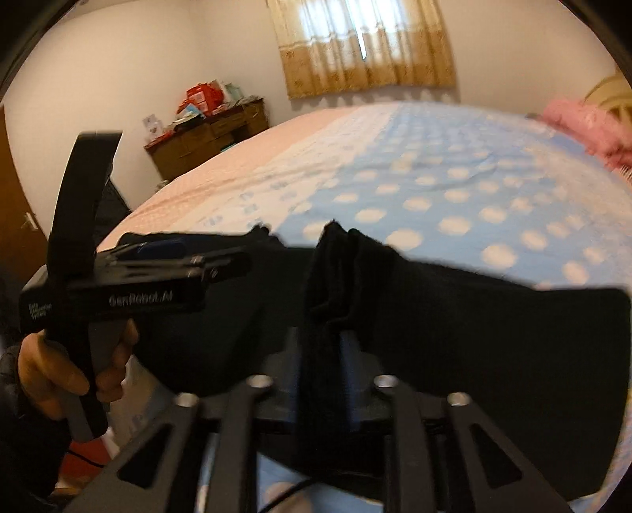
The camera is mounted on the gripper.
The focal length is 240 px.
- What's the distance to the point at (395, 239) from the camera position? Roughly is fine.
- 8 inches
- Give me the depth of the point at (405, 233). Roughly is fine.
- 9 inches
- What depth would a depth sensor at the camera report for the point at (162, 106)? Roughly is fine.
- 60 inches
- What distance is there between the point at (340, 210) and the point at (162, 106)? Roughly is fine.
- 96 inches
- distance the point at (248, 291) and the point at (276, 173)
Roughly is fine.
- 12 inches
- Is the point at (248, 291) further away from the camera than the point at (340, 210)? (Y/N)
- N
